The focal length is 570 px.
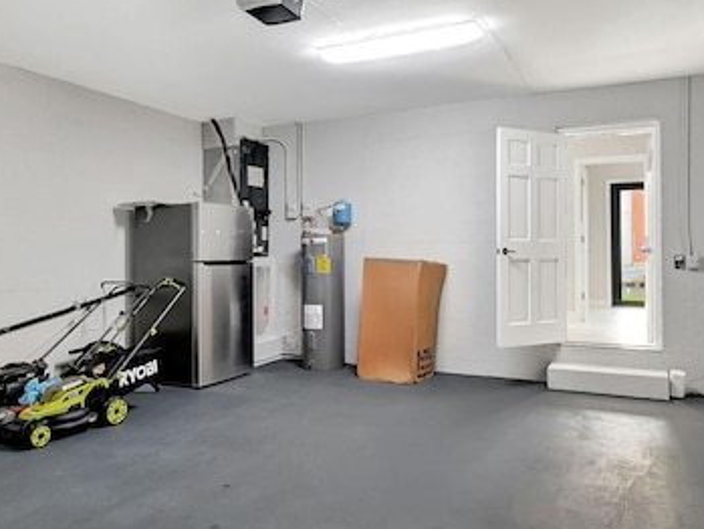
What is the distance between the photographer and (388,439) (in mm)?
3916

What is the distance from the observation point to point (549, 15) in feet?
11.4

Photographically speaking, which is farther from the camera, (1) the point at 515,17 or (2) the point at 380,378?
(2) the point at 380,378

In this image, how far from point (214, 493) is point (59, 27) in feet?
9.99

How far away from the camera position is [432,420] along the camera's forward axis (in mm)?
4316

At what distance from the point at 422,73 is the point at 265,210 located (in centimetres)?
274

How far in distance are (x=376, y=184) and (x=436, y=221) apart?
80cm

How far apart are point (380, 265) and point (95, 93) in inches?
125

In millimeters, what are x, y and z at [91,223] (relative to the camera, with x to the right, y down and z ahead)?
(-2376, -395, 5324)

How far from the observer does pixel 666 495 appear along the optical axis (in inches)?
116

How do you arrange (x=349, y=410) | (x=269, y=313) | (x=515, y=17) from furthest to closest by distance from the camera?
(x=269, y=313) → (x=349, y=410) → (x=515, y=17)

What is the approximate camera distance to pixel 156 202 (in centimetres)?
569

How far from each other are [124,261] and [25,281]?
1.02 metres

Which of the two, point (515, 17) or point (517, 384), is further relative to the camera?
point (517, 384)

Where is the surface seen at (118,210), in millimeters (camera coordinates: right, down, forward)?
(-2257, -534, 5607)

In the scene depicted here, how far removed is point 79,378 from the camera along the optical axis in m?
4.39

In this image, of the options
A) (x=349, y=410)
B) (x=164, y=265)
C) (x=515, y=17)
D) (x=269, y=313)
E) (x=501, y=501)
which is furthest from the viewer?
(x=269, y=313)

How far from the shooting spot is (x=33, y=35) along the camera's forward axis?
3.86 meters

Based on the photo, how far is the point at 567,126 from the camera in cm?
530

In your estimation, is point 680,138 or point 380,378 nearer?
point 680,138

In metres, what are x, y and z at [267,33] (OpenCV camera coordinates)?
(-0.57, -1.58, 3.81)

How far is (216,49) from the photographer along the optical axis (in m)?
4.12

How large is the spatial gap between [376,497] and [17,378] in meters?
2.91
